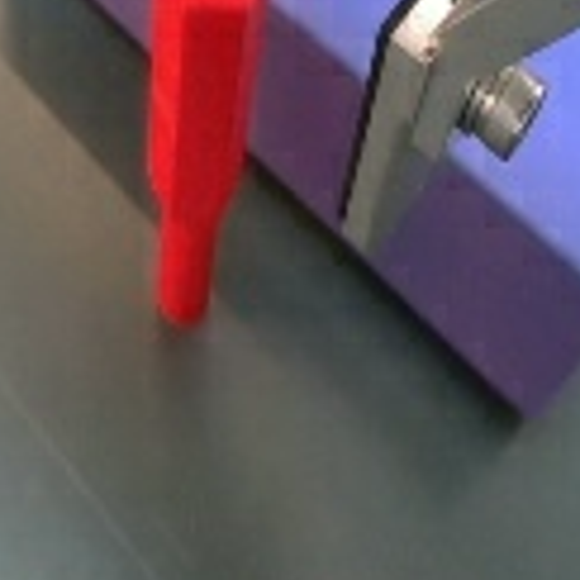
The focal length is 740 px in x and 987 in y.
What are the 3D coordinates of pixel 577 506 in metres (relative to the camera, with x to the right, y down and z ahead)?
(0.076, 0.043, 0.220)

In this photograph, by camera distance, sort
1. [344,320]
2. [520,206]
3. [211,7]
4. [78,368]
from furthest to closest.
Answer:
[344,320] → [78,368] → [520,206] → [211,7]

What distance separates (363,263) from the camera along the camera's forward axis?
0.24m

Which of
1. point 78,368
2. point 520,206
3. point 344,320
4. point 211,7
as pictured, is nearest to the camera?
point 211,7

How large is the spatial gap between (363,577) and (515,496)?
0.05 metres

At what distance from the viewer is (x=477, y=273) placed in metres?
0.20

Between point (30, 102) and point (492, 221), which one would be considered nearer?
point (492, 221)

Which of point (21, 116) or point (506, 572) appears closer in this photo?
point (506, 572)

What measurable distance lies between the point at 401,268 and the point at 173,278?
66 millimetres

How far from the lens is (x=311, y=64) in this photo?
20.0 cm

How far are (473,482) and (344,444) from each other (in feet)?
0.12

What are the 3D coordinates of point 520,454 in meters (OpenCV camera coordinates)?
(0.063, 0.033, 0.222)

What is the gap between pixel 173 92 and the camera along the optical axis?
0.486 feet

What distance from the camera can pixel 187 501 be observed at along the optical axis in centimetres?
19.8

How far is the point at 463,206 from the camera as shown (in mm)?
193

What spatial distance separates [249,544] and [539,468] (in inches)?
3.27

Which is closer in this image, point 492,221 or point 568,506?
point 492,221

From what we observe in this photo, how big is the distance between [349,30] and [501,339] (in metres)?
0.07

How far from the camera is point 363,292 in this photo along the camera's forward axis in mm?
232

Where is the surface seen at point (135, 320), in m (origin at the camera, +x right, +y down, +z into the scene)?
(-0.045, 0.007, 0.214)

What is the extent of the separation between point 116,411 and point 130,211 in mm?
50

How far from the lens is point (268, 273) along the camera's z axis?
0.748ft

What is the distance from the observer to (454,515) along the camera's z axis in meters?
0.21
